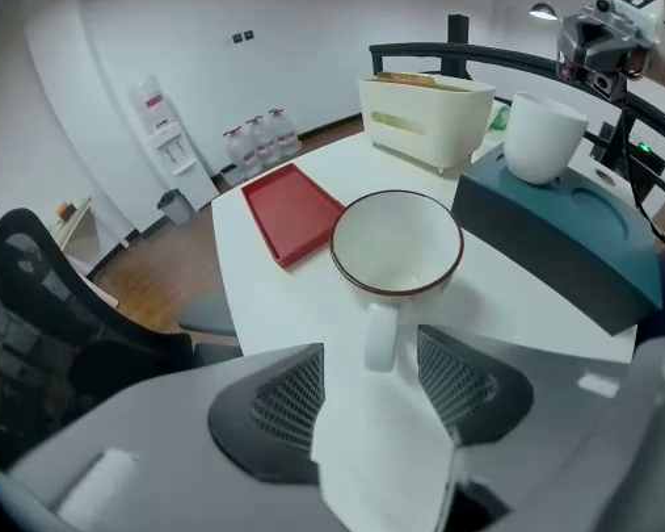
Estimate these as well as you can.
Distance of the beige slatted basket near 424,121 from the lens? 0.208 m
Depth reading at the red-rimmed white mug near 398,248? 0.152 m
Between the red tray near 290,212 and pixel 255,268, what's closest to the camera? pixel 255,268
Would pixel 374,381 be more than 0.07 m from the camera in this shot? yes
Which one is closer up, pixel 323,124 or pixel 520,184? pixel 520,184
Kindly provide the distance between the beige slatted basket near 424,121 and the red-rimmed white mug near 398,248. 0.204 m
